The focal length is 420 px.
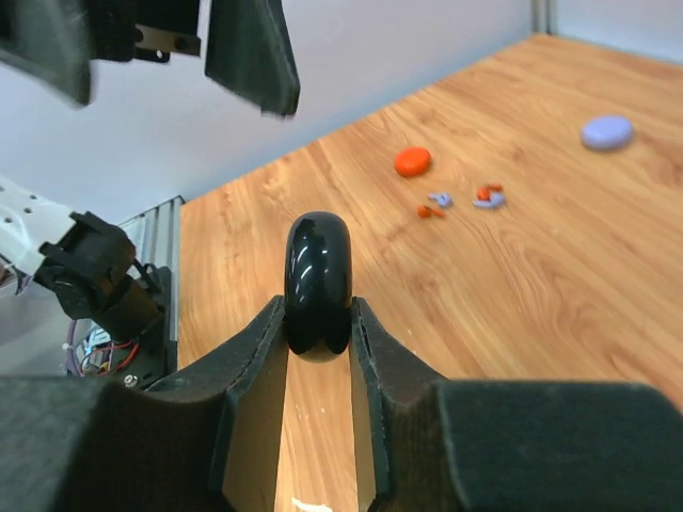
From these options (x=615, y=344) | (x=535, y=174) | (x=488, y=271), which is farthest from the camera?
(x=535, y=174)

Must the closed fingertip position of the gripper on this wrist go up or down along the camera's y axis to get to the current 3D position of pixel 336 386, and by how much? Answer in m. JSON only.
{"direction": "down", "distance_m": 0.097}

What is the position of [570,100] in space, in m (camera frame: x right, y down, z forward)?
(0.311, -0.205, 0.552)

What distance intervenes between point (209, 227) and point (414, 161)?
1.056ft

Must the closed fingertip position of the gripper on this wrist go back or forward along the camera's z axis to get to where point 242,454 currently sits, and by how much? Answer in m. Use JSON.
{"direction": "back", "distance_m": 0.078}

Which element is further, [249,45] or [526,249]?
[526,249]

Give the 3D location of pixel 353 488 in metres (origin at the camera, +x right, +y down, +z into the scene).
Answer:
(0.011, 0.170, 0.298)

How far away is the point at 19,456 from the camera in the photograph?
0.030 m

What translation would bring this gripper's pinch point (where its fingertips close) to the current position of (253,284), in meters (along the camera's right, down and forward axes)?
(-0.097, 0.018, 0.355)

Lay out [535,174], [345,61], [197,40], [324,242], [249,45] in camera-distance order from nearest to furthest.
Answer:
[324,242] < [249,45] < [197,40] < [535,174] < [345,61]

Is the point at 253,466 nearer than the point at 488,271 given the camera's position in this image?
Yes

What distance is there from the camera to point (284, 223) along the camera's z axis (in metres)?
0.574

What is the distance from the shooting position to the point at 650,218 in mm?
375

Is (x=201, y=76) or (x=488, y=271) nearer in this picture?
(x=488, y=271)

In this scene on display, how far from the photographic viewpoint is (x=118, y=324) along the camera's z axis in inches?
18.03

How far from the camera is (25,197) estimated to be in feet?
1.282

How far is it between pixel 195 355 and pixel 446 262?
0.285 meters

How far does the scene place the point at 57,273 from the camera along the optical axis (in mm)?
401

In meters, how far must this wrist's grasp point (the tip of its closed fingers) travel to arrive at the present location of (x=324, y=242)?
0.032

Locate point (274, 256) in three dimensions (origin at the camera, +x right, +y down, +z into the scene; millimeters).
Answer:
(-81, 4, 529)

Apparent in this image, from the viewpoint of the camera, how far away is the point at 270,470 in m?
0.101

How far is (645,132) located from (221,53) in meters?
0.487

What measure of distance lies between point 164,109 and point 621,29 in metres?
0.709

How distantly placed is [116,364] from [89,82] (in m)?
0.437

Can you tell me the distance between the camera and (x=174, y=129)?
0.684 meters

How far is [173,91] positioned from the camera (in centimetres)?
65.1

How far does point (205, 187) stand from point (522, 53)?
1.965 ft
